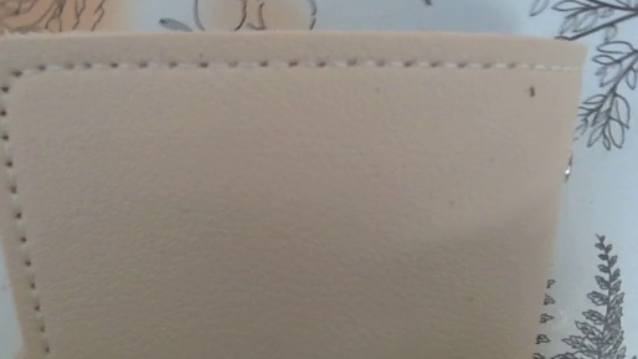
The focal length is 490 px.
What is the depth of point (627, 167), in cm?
8.2
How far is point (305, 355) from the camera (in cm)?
6.1
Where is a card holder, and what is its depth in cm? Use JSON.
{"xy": [282, 246], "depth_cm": 5.7}
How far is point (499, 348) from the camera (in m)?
0.06
